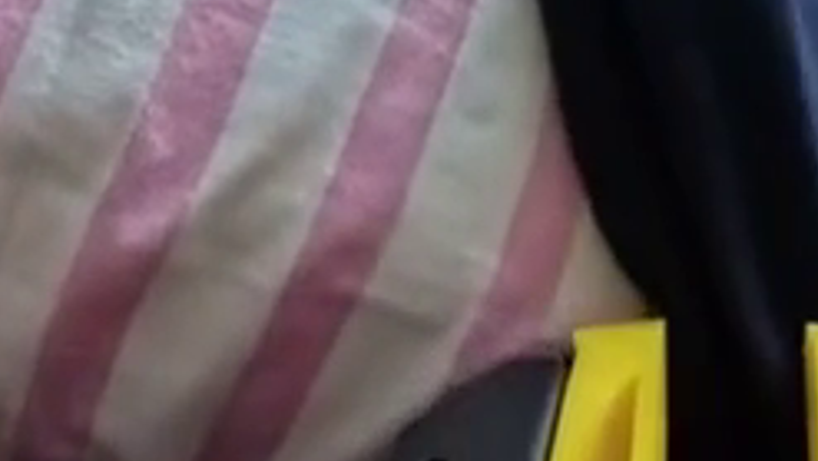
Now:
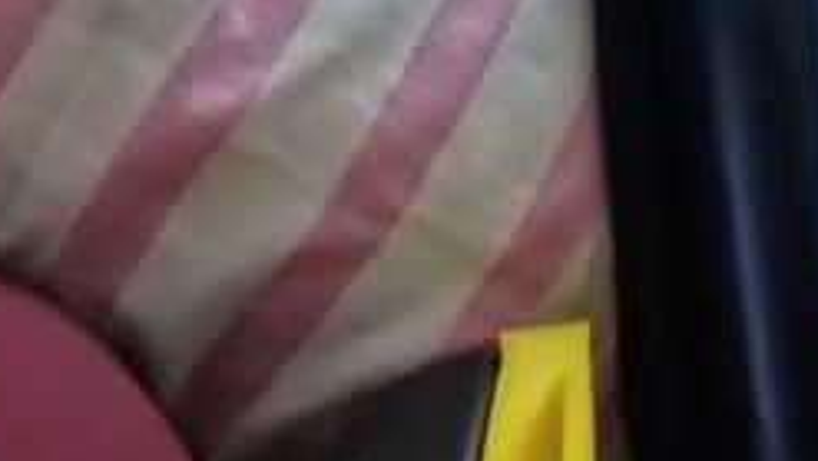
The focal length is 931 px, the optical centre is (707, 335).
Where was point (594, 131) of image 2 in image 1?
[562, 161]
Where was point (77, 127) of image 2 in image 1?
[17, 276]
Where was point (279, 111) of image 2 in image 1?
[214, 222]
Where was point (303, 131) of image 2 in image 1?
[242, 237]
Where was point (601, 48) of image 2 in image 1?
[547, 90]
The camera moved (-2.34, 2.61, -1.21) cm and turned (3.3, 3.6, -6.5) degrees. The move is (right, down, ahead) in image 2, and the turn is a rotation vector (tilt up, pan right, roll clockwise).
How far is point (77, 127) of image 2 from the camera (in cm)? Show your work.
In image 1: (17, 276)
Lens distortion: too large to triangulate
Depth by eye: about 18.7 cm
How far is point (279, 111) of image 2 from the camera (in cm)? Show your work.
In image 1: (214, 222)
Lens distortion: too large to triangulate
Depth by eye: about 21.1 cm
